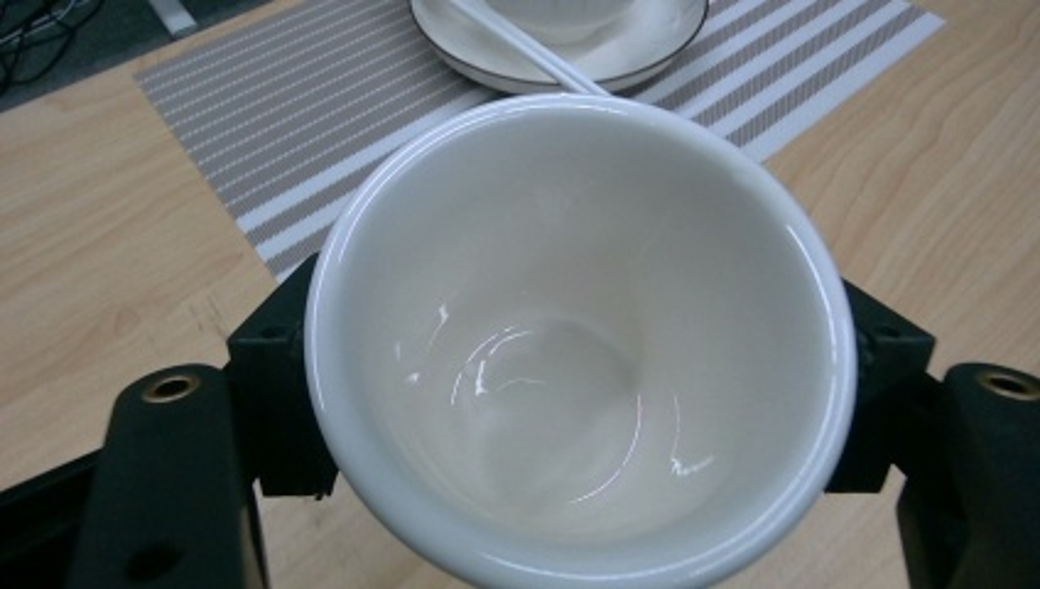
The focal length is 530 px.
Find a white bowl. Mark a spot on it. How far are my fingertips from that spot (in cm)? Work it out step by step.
Where the fingertips would meet: pixel (543, 271), depth ≈ 10.8 cm
White bowl: pixel (582, 349), depth ≈ 10.6 cm
Forward = object depth − fingertip depth = 10.6 − 10.8 = -0.2 cm
Right of the fingertips ≈ 0.8 cm
Down from the fingertips ≈ 1.6 cm
Total distance = √(forward² + right² + down²) = √((-0.2)² + 0.8² + 1.6²) = 1.8 cm
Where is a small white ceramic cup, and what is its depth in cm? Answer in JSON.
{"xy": [558, 25], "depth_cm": 30.5}
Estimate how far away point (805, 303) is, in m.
0.08
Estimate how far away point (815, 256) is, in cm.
7.8
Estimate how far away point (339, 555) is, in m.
0.20
